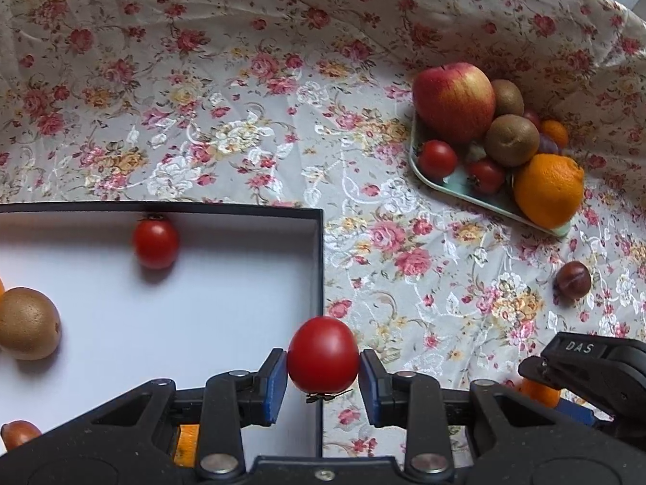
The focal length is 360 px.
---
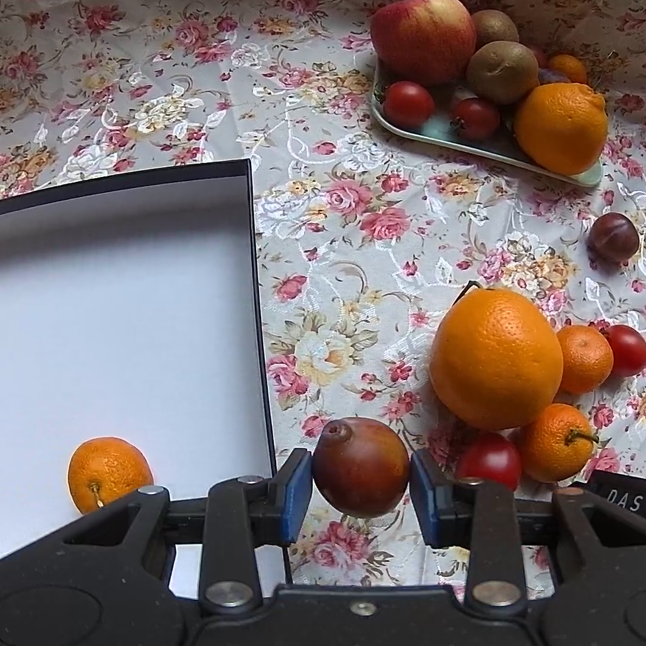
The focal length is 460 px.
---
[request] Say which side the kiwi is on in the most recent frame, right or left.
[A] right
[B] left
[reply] [A]
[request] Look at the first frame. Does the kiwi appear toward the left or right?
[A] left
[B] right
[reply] [A]
